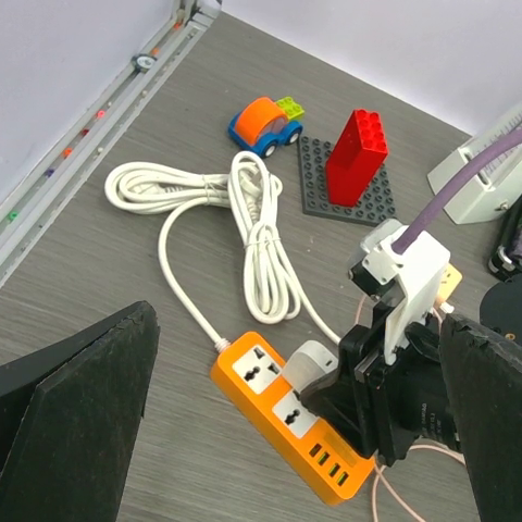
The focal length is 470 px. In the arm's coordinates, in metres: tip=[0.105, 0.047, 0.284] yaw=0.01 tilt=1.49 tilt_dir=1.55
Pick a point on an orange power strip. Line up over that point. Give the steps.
Orange power strip: at (300, 434)
Where the gripper would land: (177, 481)
Error right in the picture ≈ 0.090 m
Error up in the picture ≈ 0.036 m
Picture right, in the arm's axes = (cos(yaw), sin(yaw)) = (cos(0.01), sin(0.01)) = (1.000, 0.010)
Picture up, in the arm's axes = (-sin(yaw), cos(yaw)) = (-0.010, 1.000)
Move = error right × picture right + error up × picture up = 0.090 × (1.000, 0.010) + 0.036 × (-0.010, 1.000) = (0.090, 0.037) m
Target = tip + move = (0.105, 0.047) + (0.090, 0.037) = (0.195, 0.084) m
Length of the move = √(0.090² + 0.037²) = 0.097 m
Lined up already (within 0.02 m)? 0.097 ≥ 0.02, so no
